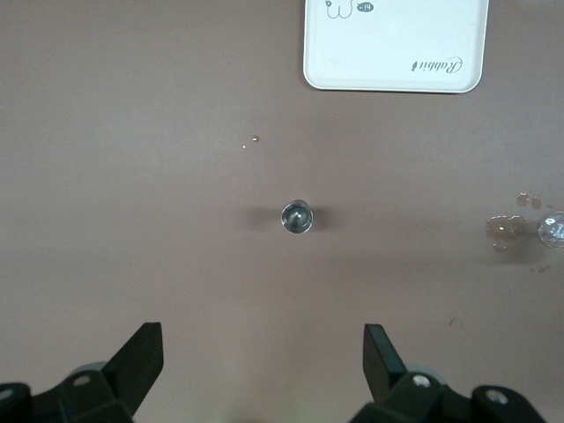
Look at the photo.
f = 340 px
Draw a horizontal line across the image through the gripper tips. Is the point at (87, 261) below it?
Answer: no
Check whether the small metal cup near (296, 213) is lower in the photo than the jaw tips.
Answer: no
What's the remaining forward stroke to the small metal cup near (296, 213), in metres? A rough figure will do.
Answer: 0.36m
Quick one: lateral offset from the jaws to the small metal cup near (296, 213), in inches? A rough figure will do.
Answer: 1in right
